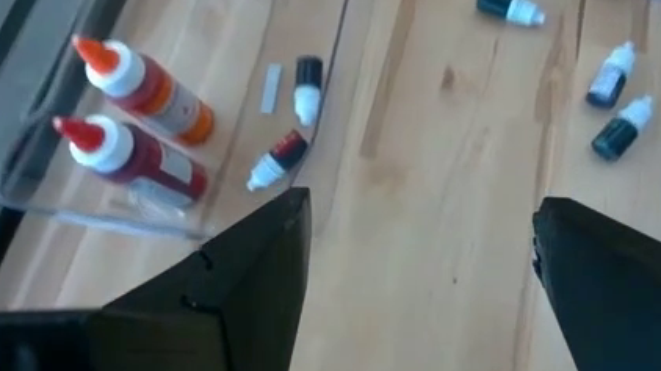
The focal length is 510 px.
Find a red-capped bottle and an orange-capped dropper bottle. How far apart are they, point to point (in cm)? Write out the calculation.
Red-capped bottle: pixel (115, 149), depth ≈ 27.1 cm
Orange-capped dropper bottle: pixel (135, 82), depth ≈ 29.1 cm
Difference across the image ≈ 3.8 cm
Depth difference = 29.1 - 27.1 = 2.0 cm
Straight-line distance = √(difference across the image² + depth difference²) = √(3.8² + 2.0²) = 4.3 cm
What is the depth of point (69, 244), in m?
0.360
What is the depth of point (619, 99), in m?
0.355
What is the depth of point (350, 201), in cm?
34.8
